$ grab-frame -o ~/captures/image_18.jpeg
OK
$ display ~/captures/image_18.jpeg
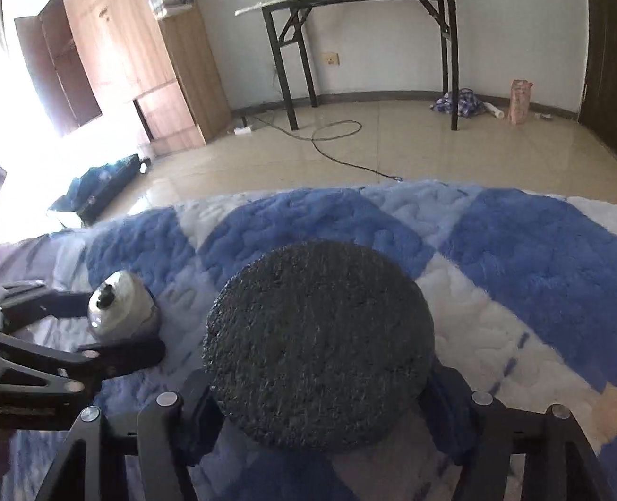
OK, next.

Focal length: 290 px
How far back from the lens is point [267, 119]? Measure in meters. 1.69 metres
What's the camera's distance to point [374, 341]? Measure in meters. 0.08 metres
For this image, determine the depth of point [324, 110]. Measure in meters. 1.62 metres
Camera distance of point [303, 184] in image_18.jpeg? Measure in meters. 1.12 metres
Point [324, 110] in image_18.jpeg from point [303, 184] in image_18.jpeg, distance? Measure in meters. 0.78 metres
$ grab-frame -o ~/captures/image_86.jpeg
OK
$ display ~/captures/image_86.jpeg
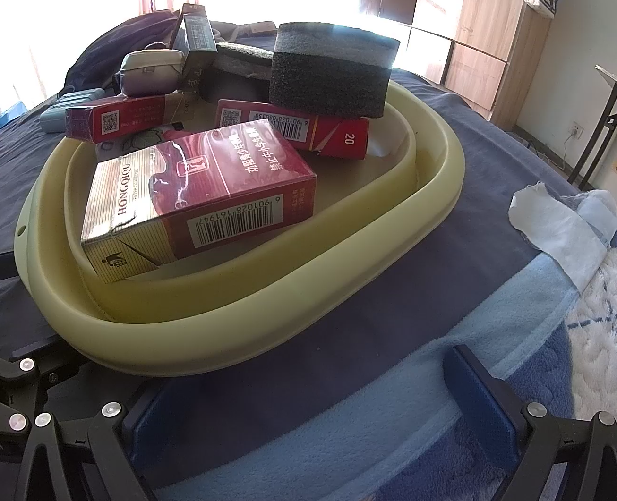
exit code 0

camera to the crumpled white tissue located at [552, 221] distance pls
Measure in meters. 0.18 metres
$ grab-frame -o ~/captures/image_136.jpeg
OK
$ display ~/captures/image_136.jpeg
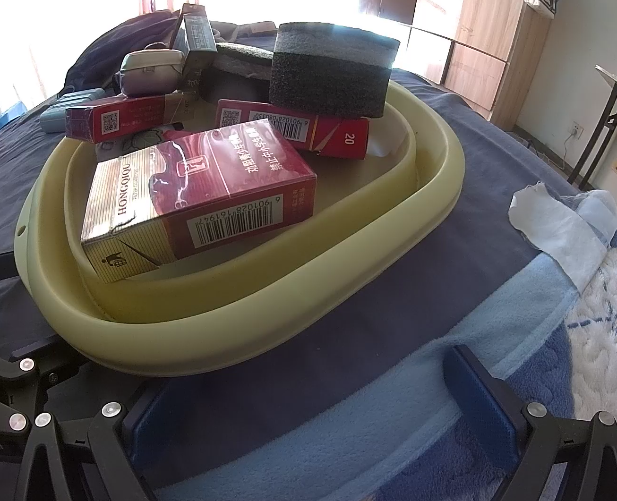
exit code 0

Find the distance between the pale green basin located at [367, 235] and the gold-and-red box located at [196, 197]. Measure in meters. 0.07 metres
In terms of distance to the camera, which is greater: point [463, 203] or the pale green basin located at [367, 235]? Point [463, 203]
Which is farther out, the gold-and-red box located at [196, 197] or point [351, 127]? Point [351, 127]
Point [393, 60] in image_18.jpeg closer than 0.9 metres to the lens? No
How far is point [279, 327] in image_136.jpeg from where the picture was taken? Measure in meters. 0.09 metres
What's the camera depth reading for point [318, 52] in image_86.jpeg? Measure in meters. 0.14 metres
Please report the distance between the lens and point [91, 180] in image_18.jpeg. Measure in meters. 1.40 metres
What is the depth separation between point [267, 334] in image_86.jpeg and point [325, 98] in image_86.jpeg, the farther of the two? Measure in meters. 0.07 metres
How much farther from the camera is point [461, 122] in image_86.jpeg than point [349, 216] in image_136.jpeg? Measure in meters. 0.14 metres
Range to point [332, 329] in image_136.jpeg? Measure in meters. 0.13 metres
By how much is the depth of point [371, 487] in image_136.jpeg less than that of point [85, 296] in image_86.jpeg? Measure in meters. 0.02 metres
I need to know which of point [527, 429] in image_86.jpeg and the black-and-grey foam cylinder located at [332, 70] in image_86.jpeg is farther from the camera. The black-and-grey foam cylinder located at [332, 70] in image_86.jpeg
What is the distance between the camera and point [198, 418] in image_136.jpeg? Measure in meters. 0.11 metres
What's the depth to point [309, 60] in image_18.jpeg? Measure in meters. 1.52 metres
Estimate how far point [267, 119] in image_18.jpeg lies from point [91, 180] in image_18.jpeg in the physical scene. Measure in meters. 1.18 metres
